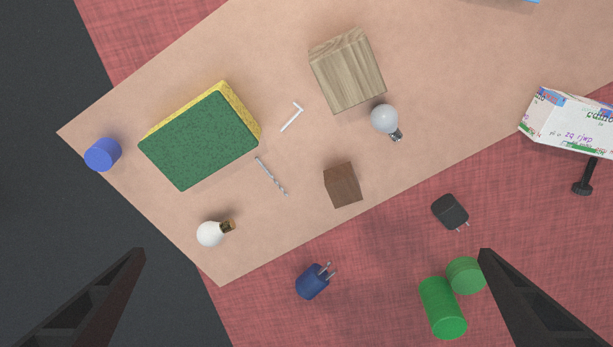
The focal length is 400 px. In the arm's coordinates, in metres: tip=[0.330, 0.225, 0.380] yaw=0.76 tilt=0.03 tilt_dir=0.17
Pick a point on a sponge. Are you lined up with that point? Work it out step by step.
Sponge: pixel (202, 136)
Where the gripper would land: (304, 52)
Gap right in the picture ≈ -0.097 m
Gap up in the picture ≈ -0.069 m
Picture right, in the arm's axes = (cos(yaw), sin(yaw)) = (cos(0.76), sin(0.76)) = (0.725, 0.689)
Picture up, in the arm's axes = (-sin(yaw), cos(yaw)) = (-0.689, 0.725)
Move = gap right × picture right + gap up × picture up = -0.097 × (0.725, 0.689) + (-0.069) × (-0.689, 0.725) = (-0.023, -0.117) m
Goal = tip + move = (0.330, 0.225) + (-0.023, -0.117) = (0.307, 0.108) m
Distance to move = √((-0.023)² + (-0.117)²) = 0.119 m
Lined up (within 0.02 m)? 0.119 ≥ 0.02, so no
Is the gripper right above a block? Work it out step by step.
Block: pixel (346, 70)
Where the gripper would land: (304, 52)
Gap right in the picture ≈ 0.035 m
Gap up in the picture ≈ -0.003 m
Picture right, in the arm's axes = (cos(yaw), sin(yaw)) = (cos(0.76), sin(0.76)) = (0.725, 0.689)
Picture up, in the arm's axes = (-sin(yaw), cos(yaw)) = (-0.689, 0.725)
Move = gap right × picture right + gap up × picture up = 0.035 × (0.725, 0.689) + (-0.003) × (-0.689, 0.725) = (0.027, 0.022) m
Goal = tip + move = (0.330, 0.225) + (0.027, 0.022) = (0.357, 0.247) m
Distance to move = √(0.027² + 0.022²) = 0.035 m
Lined up (within 0.02 m)? 0.035 ≥ 0.02, so no
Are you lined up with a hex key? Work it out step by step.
Hex key: pixel (293, 116)
Where the gripper would land: (304, 52)
Gap right in the picture ≈ -0.011 m
Gap up in the picture ≈ -0.063 m
Picture right, in the arm's axes = (cos(yaw), sin(yaw)) = (cos(0.76), sin(0.76)) = (0.725, 0.689)
Picture up, in the arm's axes = (-sin(yaw), cos(yaw)) = (-0.689, 0.725)
Move = gap right × picture right + gap up × picture up = -0.011 × (0.725, 0.689) + (-0.063) × (-0.689, 0.725) = (0.035, -0.053) m
Goal = tip + move = (0.330, 0.225) + (0.035, -0.053) = (0.365, 0.172) m
Distance to move = √(0.035² + (-0.053)²) = 0.064 m
Lined up (within 0.02 m)? 0.064 ≥ 0.02, so no
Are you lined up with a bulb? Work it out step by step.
Bulb: pixel (386, 121)
Where the gripper would land: (304, 52)
Gap right in the picture ≈ 0.079 m
Gap up in the picture ≈ -0.058 m
Picture right, in the arm's axes = (cos(yaw), sin(yaw)) = (cos(0.76), sin(0.76)) = (0.725, 0.689)
Picture up, in the arm's axes = (-sin(yaw), cos(yaw)) = (-0.689, 0.725)
Move = gap right × picture right + gap up × picture up = 0.079 × (0.725, 0.689) + (-0.058) × (-0.689, 0.725) = (0.097, 0.012) m
Goal = tip + move = (0.330, 0.225) + (0.097, 0.012) = (0.427, 0.237) m
Distance to move = √(0.097² + 0.012²) = 0.098 m
Lined up (within 0.02 m)? 0.098 ≥ 0.02, so no
